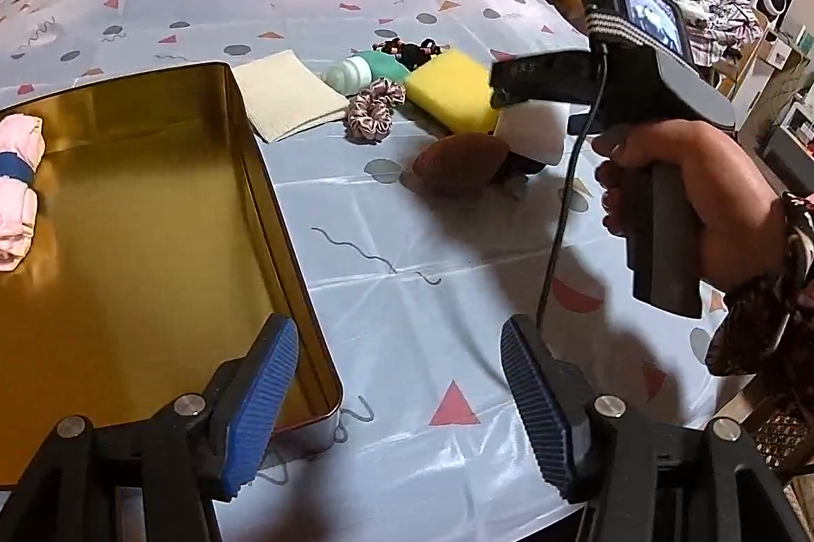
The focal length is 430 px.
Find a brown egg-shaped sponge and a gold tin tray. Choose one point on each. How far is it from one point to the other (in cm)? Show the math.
Brown egg-shaped sponge: pixel (460, 165), depth ≈ 30.2 cm
Gold tin tray: pixel (155, 272), depth ≈ 21.7 cm
Difference across the image ≈ 19.6 cm
Depth difference = 30.2 - 21.7 = 8.5 cm
Distance = √(difference across the image² + depth difference²) = √(19.6² + 8.5²) = 21.4 cm
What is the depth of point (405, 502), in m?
0.16
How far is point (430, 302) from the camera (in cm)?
24.3
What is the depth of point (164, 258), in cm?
22.5
